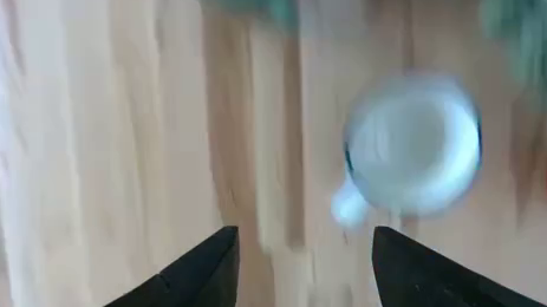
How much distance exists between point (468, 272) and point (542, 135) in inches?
12.77

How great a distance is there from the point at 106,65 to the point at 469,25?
1.072 feet

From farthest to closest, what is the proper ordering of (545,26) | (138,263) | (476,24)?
(138,263)
(476,24)
(545,26)

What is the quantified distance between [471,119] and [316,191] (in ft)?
0.512

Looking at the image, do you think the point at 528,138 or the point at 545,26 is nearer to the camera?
the point at 545,26

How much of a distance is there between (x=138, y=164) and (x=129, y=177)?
0.016 metres

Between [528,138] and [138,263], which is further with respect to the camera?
[138,263]

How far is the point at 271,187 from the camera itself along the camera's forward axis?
35.9 cm

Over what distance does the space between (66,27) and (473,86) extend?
14.71 inches

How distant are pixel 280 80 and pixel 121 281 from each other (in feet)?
0.836

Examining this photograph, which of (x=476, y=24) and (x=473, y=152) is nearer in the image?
(x=473, y=152)

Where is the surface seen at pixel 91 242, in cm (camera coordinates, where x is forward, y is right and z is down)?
(38.0, -18.3, 9.0)

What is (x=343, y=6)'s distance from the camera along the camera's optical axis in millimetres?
340

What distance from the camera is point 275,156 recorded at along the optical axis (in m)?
0.356

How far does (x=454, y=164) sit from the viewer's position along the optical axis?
0.800 feet

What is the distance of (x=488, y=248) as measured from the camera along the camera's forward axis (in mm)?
343

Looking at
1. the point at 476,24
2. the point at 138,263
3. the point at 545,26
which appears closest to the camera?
the point at 545,26

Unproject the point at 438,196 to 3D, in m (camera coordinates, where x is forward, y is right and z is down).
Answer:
(0.244, 0.107, 0.028)

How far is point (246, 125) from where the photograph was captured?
0.356 meters

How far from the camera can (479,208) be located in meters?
0.342

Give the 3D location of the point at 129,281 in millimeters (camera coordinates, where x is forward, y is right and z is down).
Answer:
(379, -146, 130)

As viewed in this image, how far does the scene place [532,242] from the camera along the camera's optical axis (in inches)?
13.33

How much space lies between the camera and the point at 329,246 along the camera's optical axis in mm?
358
